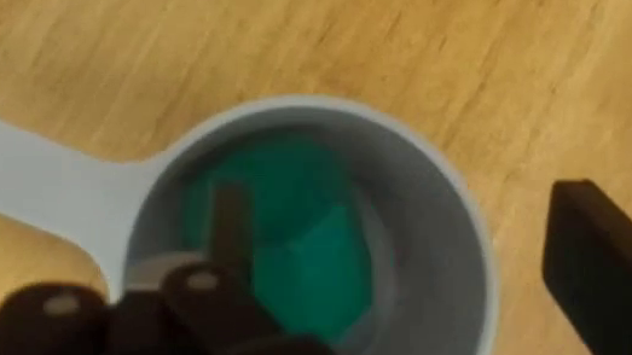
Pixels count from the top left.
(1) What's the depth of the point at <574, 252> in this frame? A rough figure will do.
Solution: 16 cm
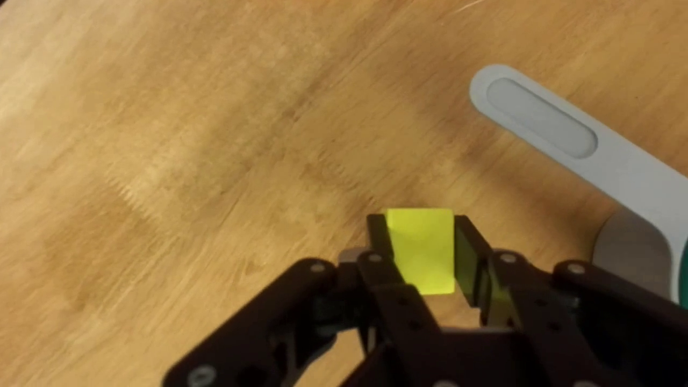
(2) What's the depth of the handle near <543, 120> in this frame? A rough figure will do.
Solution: 13 cm
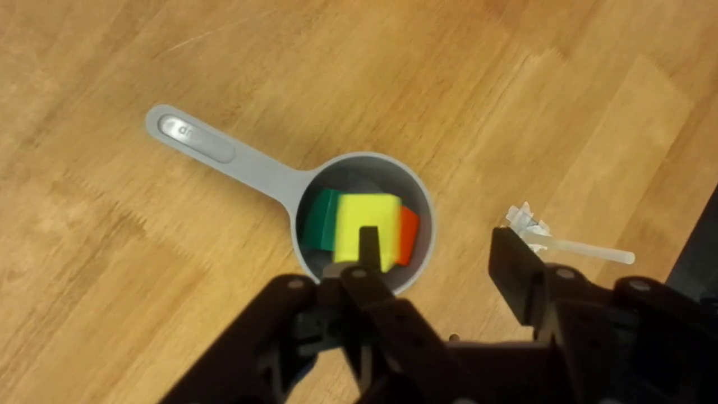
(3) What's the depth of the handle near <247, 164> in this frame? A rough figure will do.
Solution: 22 cm
